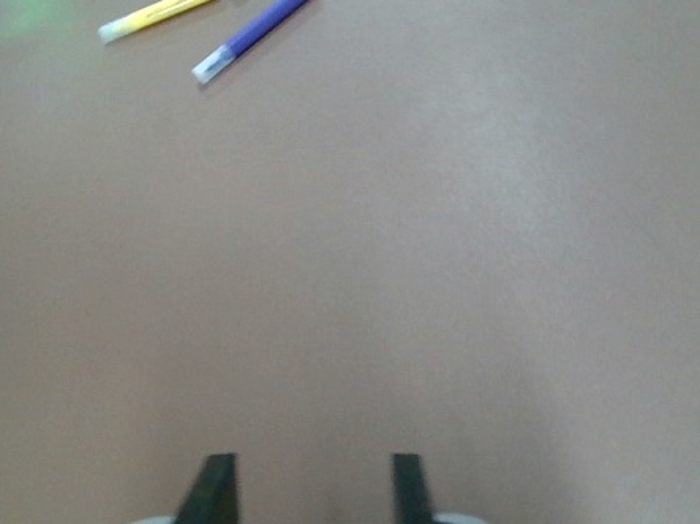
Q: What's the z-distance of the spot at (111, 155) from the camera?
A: approximately 0.518 m
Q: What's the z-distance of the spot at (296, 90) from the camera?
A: approximately 0.481 m
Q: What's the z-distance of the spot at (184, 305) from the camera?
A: approximately 0.407 m
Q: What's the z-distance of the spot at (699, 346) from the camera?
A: approximately 0.290 m
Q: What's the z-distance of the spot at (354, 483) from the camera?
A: approximately 0.311 m
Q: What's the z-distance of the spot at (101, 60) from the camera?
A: approximately 0.600 m
